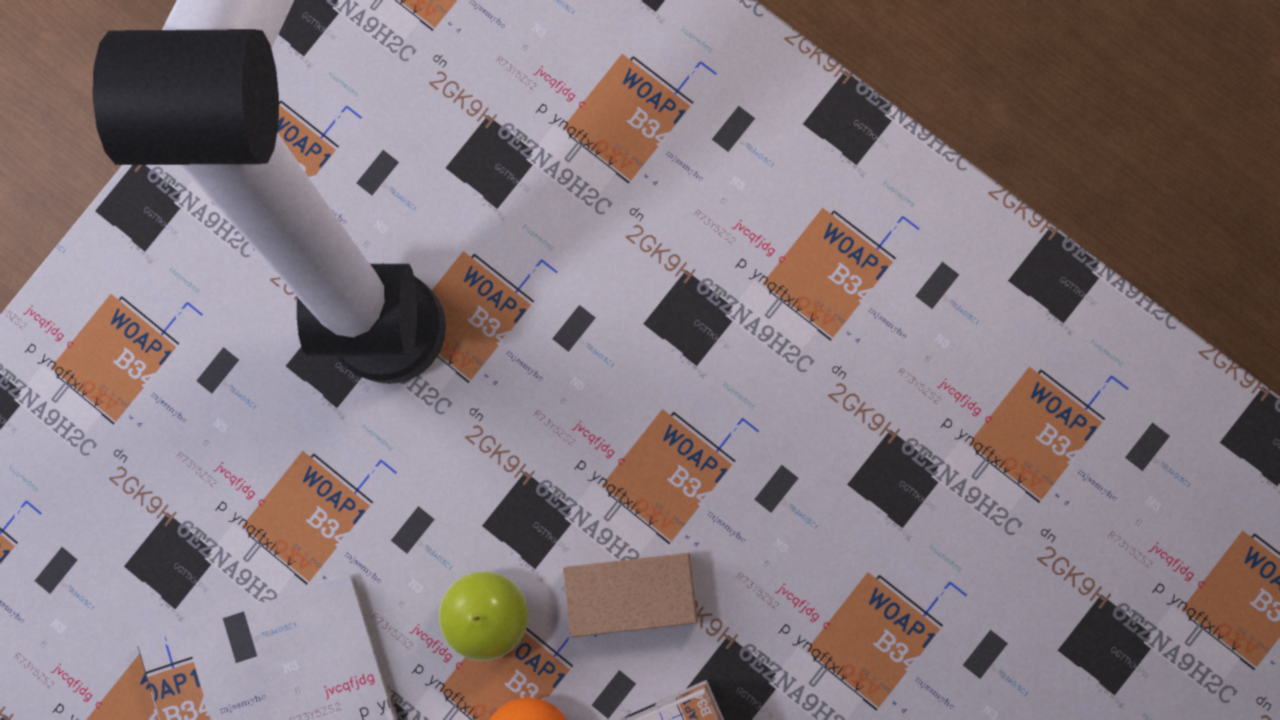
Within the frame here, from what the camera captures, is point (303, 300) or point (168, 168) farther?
point (168, 168)

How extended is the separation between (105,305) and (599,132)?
37.6 centimetres

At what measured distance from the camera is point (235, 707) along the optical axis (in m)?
1.195

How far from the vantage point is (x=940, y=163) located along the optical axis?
1216mm

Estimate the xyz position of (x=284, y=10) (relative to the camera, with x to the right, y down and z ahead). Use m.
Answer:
(-0.165, -0.163, 0.804)

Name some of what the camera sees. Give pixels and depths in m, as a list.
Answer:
- box [630, 595]: 1.175 m

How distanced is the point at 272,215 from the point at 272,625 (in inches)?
16.57

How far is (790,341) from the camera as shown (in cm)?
121.0

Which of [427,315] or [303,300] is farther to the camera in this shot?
[427,315]

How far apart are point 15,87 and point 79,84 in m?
0.073

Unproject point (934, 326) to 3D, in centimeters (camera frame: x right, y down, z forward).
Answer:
(20.6, -2.3, 120.5)

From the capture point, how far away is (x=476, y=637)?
3.771ft

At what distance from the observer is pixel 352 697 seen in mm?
1191

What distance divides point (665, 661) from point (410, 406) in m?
0.253

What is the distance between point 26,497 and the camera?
1231mm

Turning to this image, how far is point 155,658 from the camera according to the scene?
120.1 cm

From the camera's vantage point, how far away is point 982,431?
1196 millimetres

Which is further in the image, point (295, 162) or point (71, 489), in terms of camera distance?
point (71, 489)
